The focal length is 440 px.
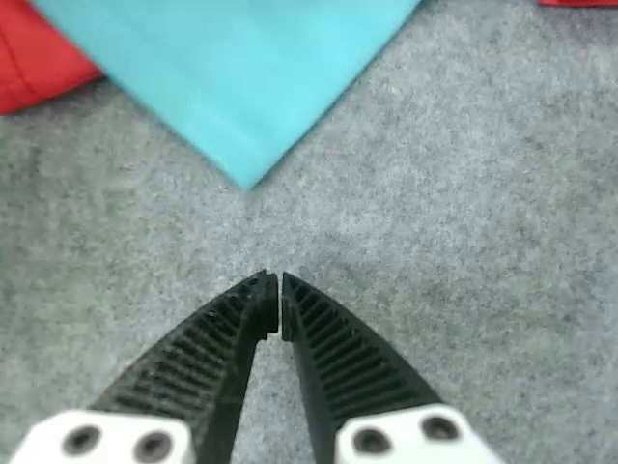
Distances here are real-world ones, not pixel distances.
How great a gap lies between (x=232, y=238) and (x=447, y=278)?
0.222ft

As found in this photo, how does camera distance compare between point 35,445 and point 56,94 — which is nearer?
point 35,445

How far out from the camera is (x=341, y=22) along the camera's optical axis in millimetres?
139

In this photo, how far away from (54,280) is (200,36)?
0.288 ft

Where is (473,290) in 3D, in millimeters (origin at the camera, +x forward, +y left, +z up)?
(135, -52, -20)

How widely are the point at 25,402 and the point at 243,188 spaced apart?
93 millimetres

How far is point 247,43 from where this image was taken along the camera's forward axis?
13.8cm

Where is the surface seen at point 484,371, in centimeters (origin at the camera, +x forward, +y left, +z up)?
(13.3, -5.5, -4.4)

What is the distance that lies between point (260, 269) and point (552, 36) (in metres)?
0.12

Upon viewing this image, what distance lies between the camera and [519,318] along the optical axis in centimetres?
13.4

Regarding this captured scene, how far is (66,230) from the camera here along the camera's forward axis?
0.14 m

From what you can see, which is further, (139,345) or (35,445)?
(139,345)

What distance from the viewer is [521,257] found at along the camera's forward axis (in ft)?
0.45

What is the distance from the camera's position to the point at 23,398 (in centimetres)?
13.3

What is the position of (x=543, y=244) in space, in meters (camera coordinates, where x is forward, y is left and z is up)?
(0.136, -0.074, -0.005)

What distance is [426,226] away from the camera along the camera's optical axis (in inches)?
5.37

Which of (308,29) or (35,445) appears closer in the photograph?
(35,445)

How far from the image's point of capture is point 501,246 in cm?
13.6

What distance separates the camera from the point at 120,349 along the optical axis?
134 millimetres

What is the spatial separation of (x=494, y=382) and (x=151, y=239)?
114 millimetres

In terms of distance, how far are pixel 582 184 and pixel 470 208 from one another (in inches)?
1.41
